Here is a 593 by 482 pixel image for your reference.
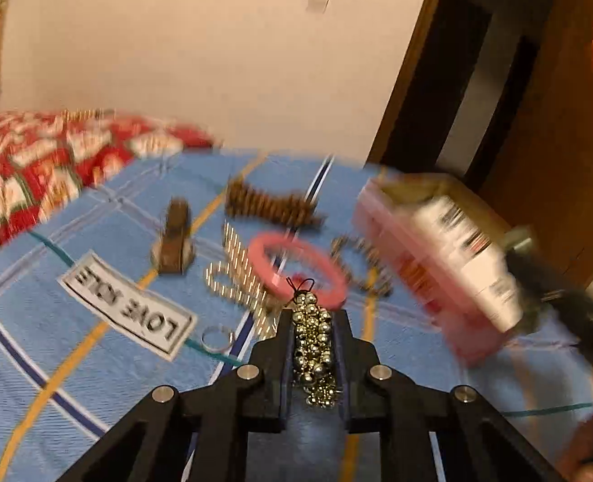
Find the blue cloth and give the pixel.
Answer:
(81, 365)

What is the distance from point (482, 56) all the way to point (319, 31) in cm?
228.7

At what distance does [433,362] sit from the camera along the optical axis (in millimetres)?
171

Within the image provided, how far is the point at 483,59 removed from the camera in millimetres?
1959

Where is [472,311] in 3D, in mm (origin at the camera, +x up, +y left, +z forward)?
(-50, -125, 167)

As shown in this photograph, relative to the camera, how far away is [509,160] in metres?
1.22

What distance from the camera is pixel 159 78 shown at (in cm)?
114.9

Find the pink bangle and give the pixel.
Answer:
[297,270]

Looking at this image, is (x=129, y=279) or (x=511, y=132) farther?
(x=511, y=132)

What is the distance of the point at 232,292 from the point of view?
183 mm

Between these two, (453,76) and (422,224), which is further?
(453,76)

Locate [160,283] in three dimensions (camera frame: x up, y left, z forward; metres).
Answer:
(-0.029, 0.093, 0.174)

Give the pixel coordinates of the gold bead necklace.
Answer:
(315, 354)

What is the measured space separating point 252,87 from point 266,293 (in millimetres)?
1268

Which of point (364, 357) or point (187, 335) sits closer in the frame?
point (364, 357)

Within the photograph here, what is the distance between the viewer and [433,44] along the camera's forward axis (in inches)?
79.26

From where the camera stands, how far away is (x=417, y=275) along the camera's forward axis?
0.21 metres

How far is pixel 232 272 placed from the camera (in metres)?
0.19

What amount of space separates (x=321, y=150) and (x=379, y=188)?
44.22 inches

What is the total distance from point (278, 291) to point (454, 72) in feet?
10.19
